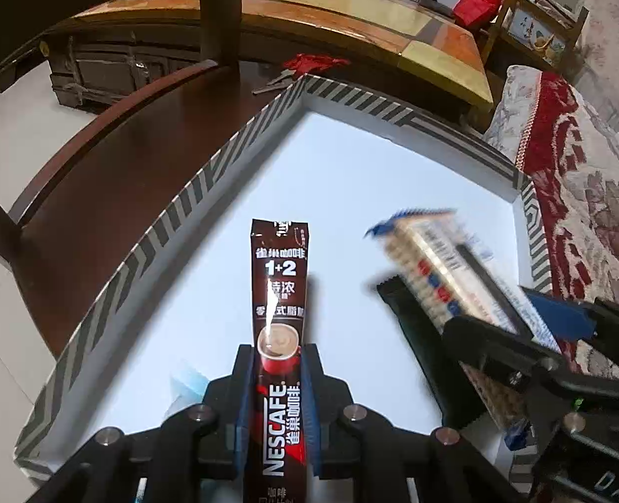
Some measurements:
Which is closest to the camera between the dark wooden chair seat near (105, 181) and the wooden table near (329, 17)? dark wooden chair seat
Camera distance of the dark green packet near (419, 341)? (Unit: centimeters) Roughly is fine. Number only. 15
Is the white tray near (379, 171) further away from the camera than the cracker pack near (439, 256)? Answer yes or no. Yes.
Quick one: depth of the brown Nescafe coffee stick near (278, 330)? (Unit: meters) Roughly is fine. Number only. 0.11
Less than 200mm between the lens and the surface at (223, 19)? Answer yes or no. No.
